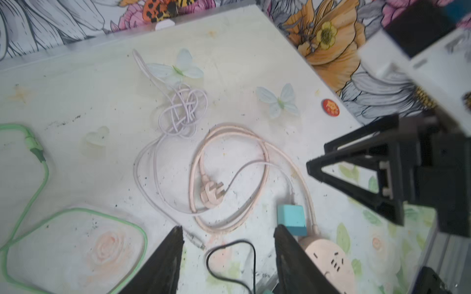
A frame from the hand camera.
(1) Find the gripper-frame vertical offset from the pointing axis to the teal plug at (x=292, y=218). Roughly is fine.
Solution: 14 centimetres down
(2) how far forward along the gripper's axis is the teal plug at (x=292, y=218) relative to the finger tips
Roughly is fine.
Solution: 13 centimetres
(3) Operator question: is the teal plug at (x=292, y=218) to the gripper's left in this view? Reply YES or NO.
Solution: NO
